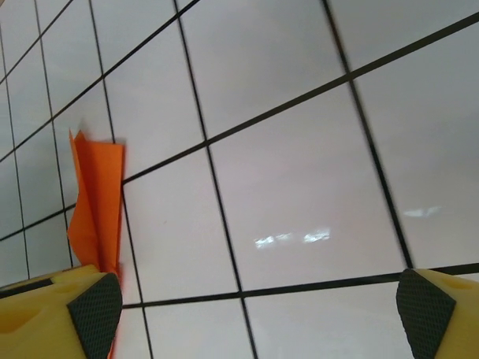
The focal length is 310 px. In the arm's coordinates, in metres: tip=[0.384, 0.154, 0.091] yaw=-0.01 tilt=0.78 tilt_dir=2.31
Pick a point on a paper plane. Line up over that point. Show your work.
Paper plane: at (97, 198)
Going straight down, the gripper lands at: (344, 249)
Gap right in the picture ≈ -0.216 m
Gap up in the picture ≈ 0.029 m
Picture right, in the arm's axes = (cos(yaw), sin(yaw)) = (cos(-0.01), sin(-0.01)) = (1.000, -0.010)
Picture up, in the arm's axes = (-sin(yaw), cos(yaw)) = (0.010, 1.000)
Move = gap right * picture right + gap up * picture up = -0.216 * (1.000, -0.010) + 0.029 * (0.010, 1.000) = (-0.216, 0.031) m
New position = tip + move = (0.384, 0.154) + (-0.216, 0.031) = (0.168, 0.185) m
Distance to move = sqrt((-0.216)^2 + 0.031^2) = 0.218 m
Lined up already (within 0.02 m)? 0.218 >= 0.02, so no
